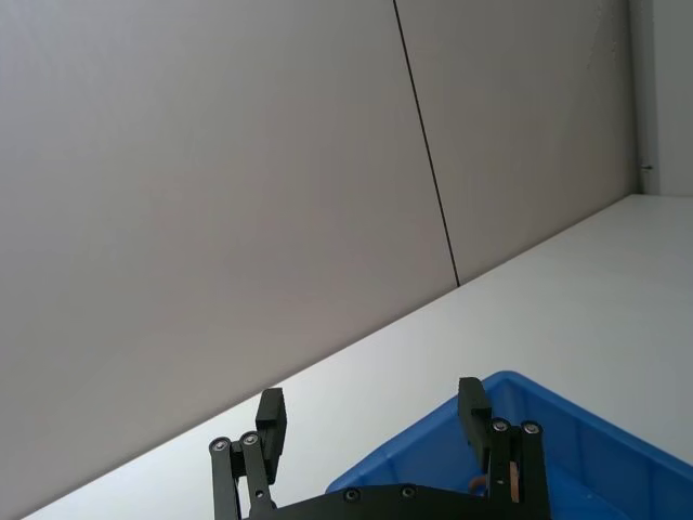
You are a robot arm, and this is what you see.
[request] distance from camera to the point at (344,66)? Give it in m. Leave out the unit.
[reply] 0.509
[request] Depth estimate for the point at (349,170), please. Give it in m. Leave out the unit.
[reply] 0.532
[request] Which is the more faraway one, the point at (309,351) or the point at (317,443)?
[reply] point at (309,351)
